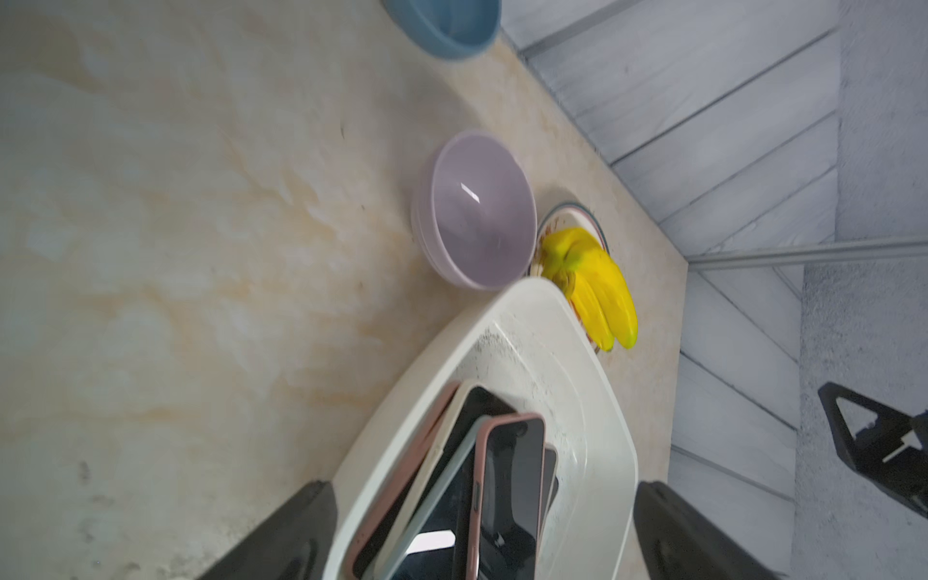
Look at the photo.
Tell me the distance from the viewpoint to the phone near column 513, row 482.
Options: 10.7 inches | 19.2 inches | 61.8 inches | 34.5 inches
10.7 inches
Should you shift left or right to be lined up with the box near column 593, row 442?
Options: right | left
right
At what distance from the camera does the box near column 593, row 442 appear?
Options: 28.7 inches | 18.2 inches
18.2 inches
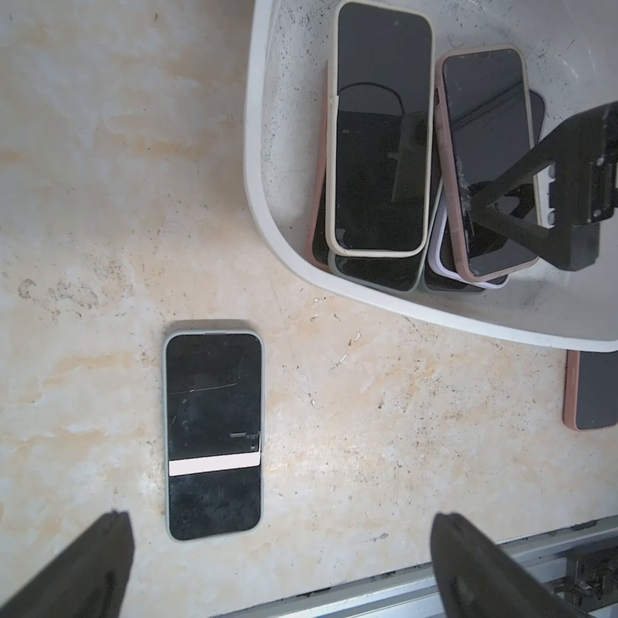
Tell me the distance from the viewpoint to the box near column 255, row 159.
Options: 7.1 inches | 10.1 inches
7.1 inches
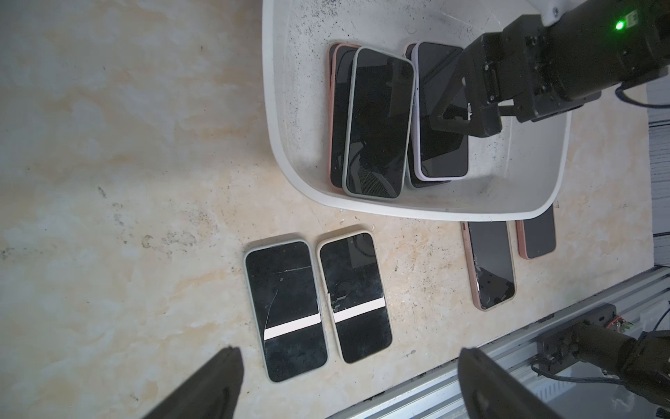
Tell me the distance from the viewpoint to the lilac-cased phone near column 444, row 155.
Options: 18.4 inches | 11.0 inches | 6.6 inches | 30.6 inches
11.0 inches
